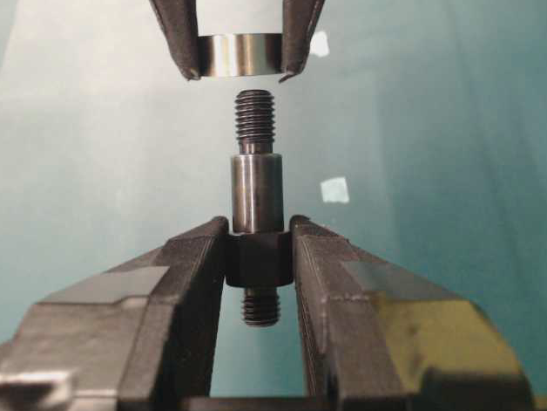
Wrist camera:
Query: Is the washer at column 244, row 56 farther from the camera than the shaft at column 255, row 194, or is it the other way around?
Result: the shaft
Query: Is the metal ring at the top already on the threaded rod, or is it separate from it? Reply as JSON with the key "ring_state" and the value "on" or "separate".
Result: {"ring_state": "separate"}
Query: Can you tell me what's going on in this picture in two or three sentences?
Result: A metal rod with threaded ends is held between two dark gripper fingers in the lower part of the view. Near the top, another pair of dark jaws holds a shiny metal ring just beyond the rod's tip. The background is a plain blue-green surface with a couple of small pale squares on it.
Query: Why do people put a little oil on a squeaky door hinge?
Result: Oil reduces the friction between the moving parts, which stops the squeak.
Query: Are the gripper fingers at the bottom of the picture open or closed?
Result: Closed around the metal rod.
